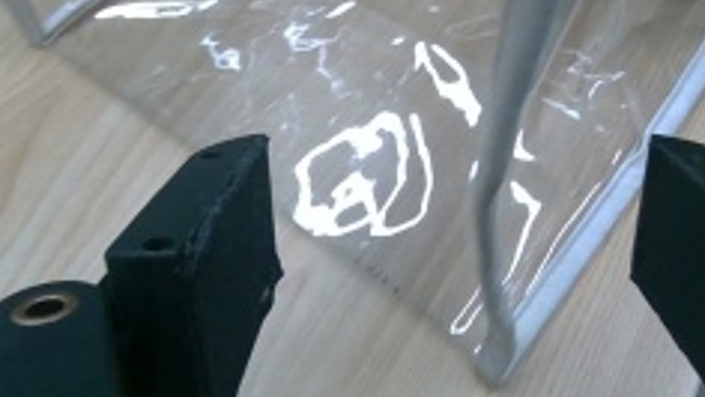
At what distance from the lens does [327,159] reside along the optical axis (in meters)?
0.248

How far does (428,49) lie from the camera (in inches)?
10.88

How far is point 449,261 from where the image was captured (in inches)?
8.61

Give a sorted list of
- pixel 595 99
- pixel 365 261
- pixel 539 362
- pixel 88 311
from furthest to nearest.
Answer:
pixel 595 99, pixel 365 261, pixel 539 362, pixel 88 311

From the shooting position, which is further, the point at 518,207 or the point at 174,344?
the point at 518,207

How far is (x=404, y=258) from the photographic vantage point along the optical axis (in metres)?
0.221

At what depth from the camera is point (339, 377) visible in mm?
200

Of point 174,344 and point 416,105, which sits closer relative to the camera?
point 174,344

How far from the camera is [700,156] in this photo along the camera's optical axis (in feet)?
0.312

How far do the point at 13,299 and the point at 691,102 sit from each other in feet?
0.806

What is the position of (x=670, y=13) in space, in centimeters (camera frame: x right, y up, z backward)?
(14.2, 8.3, -27.6)

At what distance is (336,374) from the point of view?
0.659ft

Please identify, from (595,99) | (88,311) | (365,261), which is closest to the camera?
(88,311)

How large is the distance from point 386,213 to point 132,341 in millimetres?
156

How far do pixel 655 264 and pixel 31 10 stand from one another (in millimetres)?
278

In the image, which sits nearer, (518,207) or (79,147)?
(518,207)

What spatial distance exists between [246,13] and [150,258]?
240 millimetres

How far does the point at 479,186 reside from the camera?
0.233 m

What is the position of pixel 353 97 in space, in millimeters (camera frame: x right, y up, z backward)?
(1, 41, -265)

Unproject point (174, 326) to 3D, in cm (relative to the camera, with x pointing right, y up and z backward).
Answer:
(-2.1, -1.5, -8.0)

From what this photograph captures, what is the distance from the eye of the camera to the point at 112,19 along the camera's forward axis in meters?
0.305

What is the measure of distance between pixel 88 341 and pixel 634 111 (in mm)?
230

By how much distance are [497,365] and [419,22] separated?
0.520 feet
